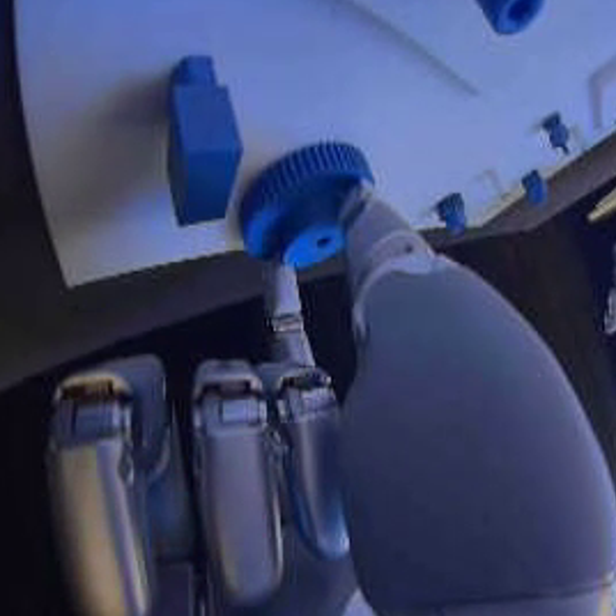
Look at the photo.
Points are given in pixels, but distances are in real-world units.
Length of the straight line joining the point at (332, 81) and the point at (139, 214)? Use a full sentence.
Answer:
The direct distance between the point at (332, 81) and the point at (139, 214) works out to 3.1 inches.
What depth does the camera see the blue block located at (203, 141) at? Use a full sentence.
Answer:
From the viewpoint of this photo, the blue block located at (203, 141) is 2.3 inches away.
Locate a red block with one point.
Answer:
I don't see the red block anywhere in the frame.
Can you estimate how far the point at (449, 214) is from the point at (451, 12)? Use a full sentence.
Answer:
The Euclidean distance from the point at (451, 12) to the point at (449, 214) measures 6.5 inches.
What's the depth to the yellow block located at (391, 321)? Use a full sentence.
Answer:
I don't see any yellow block in this image.
